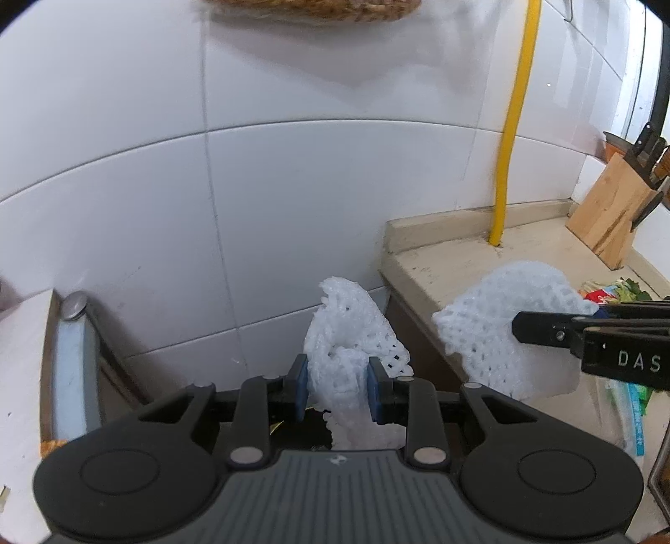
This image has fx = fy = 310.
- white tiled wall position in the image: (292, 188)
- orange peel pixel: Not in frame.
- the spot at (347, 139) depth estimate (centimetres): 28.5
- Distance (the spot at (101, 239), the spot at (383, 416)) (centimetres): 28.0
